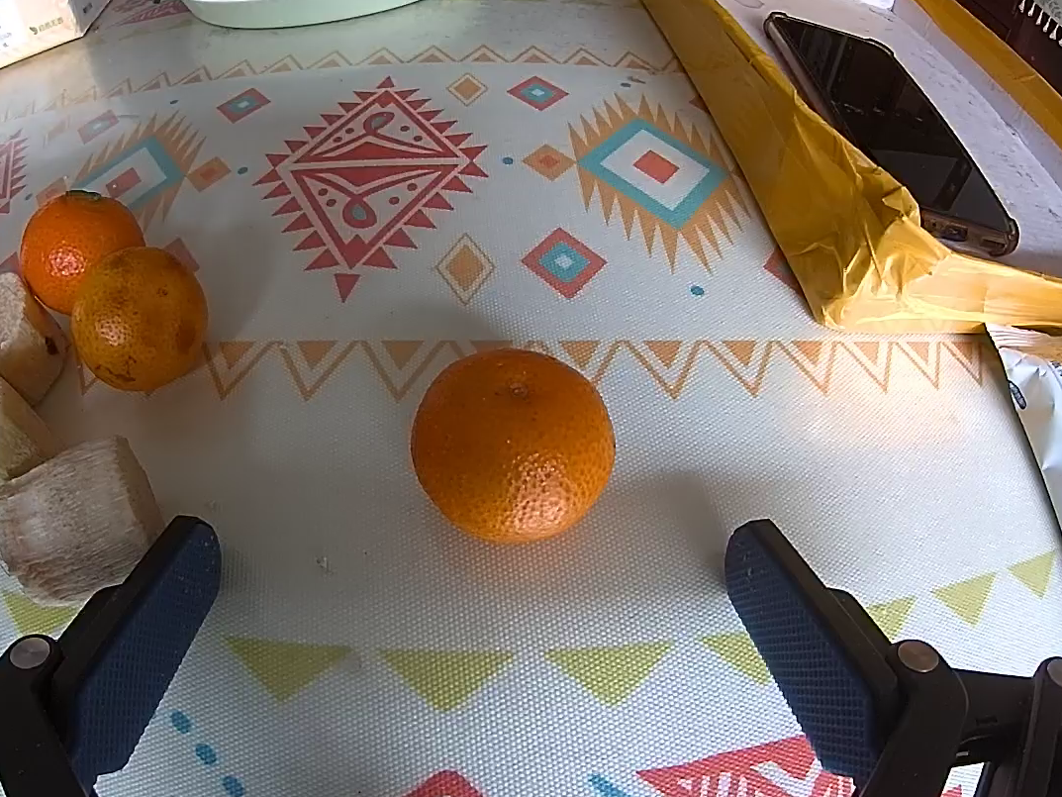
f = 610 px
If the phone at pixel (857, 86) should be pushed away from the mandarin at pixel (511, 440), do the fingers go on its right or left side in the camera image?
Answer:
left
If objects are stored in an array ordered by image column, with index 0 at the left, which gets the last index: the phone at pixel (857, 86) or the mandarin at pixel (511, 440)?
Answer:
the phone
